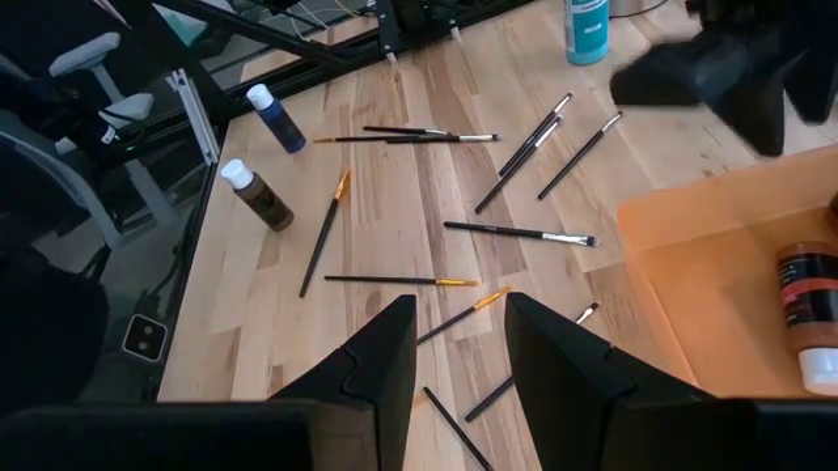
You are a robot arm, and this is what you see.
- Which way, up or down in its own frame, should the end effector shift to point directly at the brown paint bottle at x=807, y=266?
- Down
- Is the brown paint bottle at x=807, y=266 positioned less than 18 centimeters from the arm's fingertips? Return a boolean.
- False
